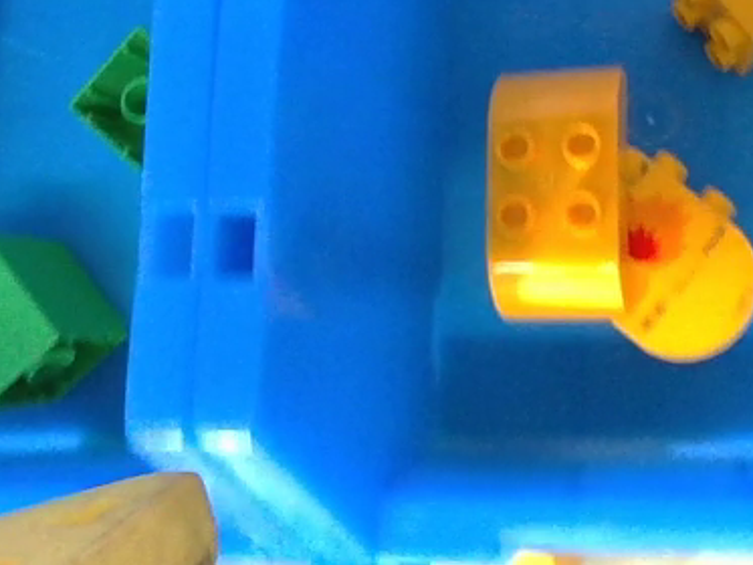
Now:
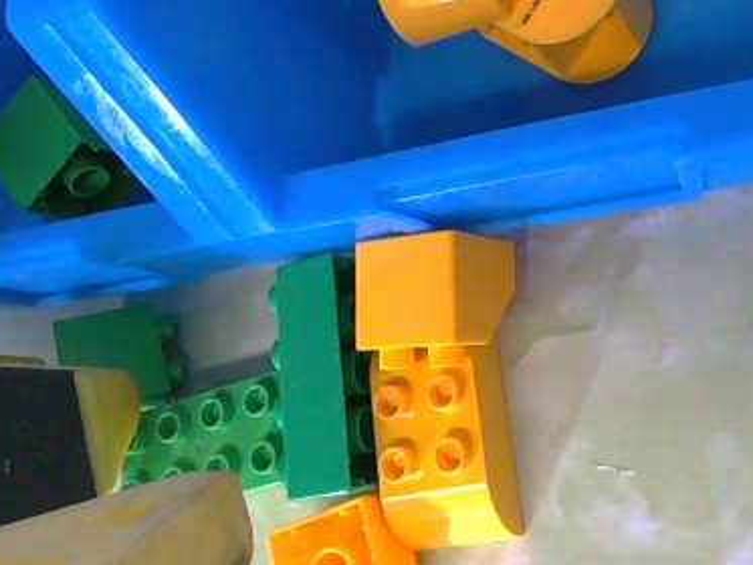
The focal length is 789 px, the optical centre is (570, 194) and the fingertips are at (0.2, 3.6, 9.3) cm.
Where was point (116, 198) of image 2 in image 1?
[72, 376]
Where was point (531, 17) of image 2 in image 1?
[654, 325]
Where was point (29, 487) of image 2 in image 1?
out of view
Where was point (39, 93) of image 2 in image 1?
out of view
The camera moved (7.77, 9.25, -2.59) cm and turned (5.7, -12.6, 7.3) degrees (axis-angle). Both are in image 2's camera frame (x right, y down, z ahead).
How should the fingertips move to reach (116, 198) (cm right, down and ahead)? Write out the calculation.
In image 1: (72, 376)
Lens distortion: small
With the camera's turn undone = (72, 376) rotated by (-5.7, 12.6, -7.3) degrees = (306, 485)
Disparity in y = 485 − 198 = 287 px
Pixels from centre = 485 − 194 = 291 px
Depth = (focal length × move down − pixels from centre × move ahead) / disparity = (789 × 9.25 − 291 × (-2.59)) / 287 = (7298.25 − (-753.69)) / 287 = 8051.94 / 287 = 28.1 cm
Right of the camera ≈ -16.4 cm
Down from the camera ≈ 0.1 cm
Offset = (right, down, depth) − fingertips = (-16.4, 0.1, 28.1) − (0.2, 3.6, 9.3) = (-16.6, -3.5, 18.8) cm
If I closed now, would that point be between the fingertips? no
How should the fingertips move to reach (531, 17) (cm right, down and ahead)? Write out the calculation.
In image 1: (654, 325)
Lens distortion: small
With the camera's turn undone = (654, 325) rotated by (-5.7, 12.6, -7.3) degrees = (863, 392)
Disparity in y = 392 − 17 = 375 px
Pixels from centre = 392 − 194 = 198 px
Depth = (focal length × move down − pixels from centre × move ahead) / disparity = (789 × 9.25 − 198 × (-2.59)) / 375 = (7298.25 − (-512.82)) / 375 = 7811.07 / 375 = 20.8 cm
Right of the camera = (x − centre x) × depth / focal length = (531 − 570) × 20.8 / 789 = -1.0 cm
Down from the camera = (y − centre y) × depth / focal length = (17 − 194) × 20.8 / 789 = -4.7 cm
Offset = (right, down, depth) − fingertips = (-1.0, -4.7, 20.8) − (0.2, 3.6, 9.3) = (-1.2, -8.3, 11.5) cm
If I closed now, would that point be between the fingertips? no
